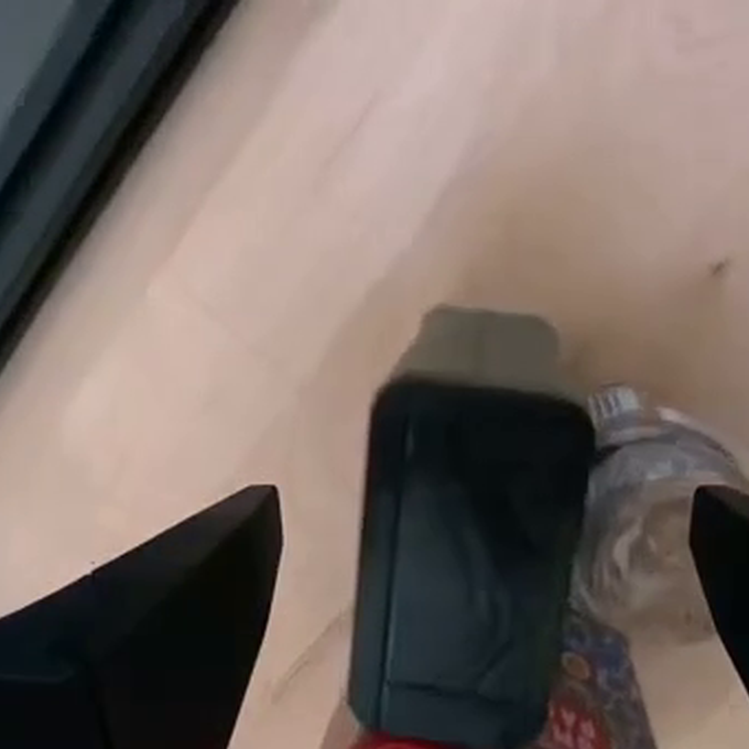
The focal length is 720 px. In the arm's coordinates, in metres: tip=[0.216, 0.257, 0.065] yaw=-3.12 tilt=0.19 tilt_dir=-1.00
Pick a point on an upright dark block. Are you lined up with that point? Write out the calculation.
Upright dark block: pixel (468, 551)
Where the gripper would land: (484, 528)
Gap right in the image ≈ -0.002 m
Gap up in the image ≈ 0.001 m
Image right, in the arm's axes = (cos(yaw), sin(yaw)) = (cos(-3.12), sin(-3.12)) = (-1.000, -0.022)
Image up, in the arm's axes = (-sin(yaw), cos(yaw)) = (0.022, -1.000)
Move = gap right * image right + gap up * image up = -0.002 * (-1.000, -0.022) + 0.001 * (0.022, -1.000) = (0.002, -0.001) m
Goal = tip + move = (0.216, 0.257) + (0.002, -0.001) = (0.218, 0.256) m
Length of the move = sqrt(0.002^2 + (-0.001)^2) = 0.002 m
Lined up (within 0.02 m)? 0.002 < 0.02, so yes
